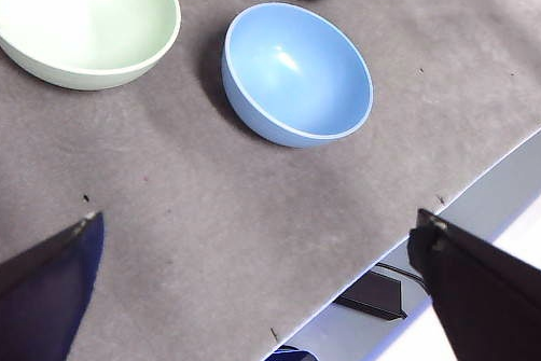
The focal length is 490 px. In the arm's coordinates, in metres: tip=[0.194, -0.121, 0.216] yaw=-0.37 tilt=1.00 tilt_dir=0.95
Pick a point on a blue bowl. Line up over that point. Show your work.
Blue bowl: at (297, 74)
Where the gripper would land: (131, 358)
Gap right in the image ≈ 0.117 m
Gap up in the image ≈ 0.249 m
Image right, in the arm's axes = (cos(yaw), sin(yaw)) = (cos(-0.37), sin(-0.37)) = (0.932, -0.362)
Image up, in the arm's axes = (-sin(yaw), cos(yaw)) = (0.362, 0.932)
Move = gap right × image right + gap up × image up = 0.117 × (0.932, -0.362) + 0.249 × (0.362, 0.932) = (0.199, 0.190) m
Target = tip + move = (0.194, -0.121) + (0.199, 0.190) = (0.393, 0.069) m
Distance to move = √(0.199² + 0.190²) = 0.275 m
Lined up already (within 0.02 m)? 0.275 ≥ 0.02, so no
